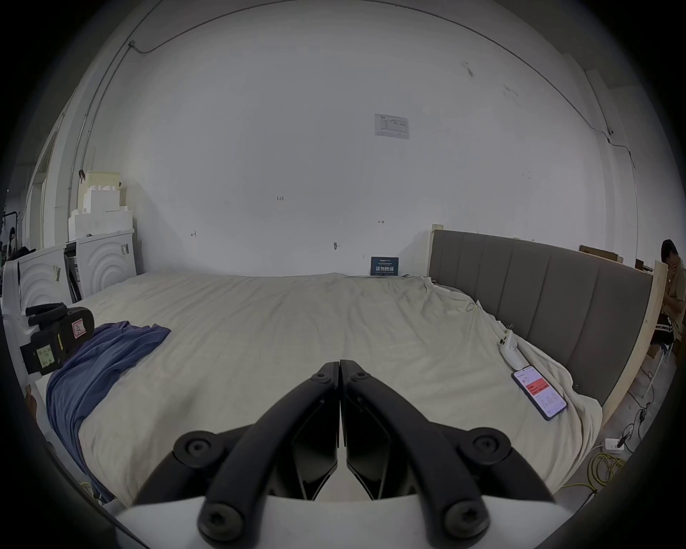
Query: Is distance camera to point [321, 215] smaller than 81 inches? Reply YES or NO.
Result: YES
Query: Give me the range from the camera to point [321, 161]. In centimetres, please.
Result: 108.5
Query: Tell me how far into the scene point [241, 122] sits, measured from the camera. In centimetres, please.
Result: 97.4
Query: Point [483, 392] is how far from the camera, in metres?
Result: 0.309
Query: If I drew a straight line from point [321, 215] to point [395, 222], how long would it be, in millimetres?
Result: 451
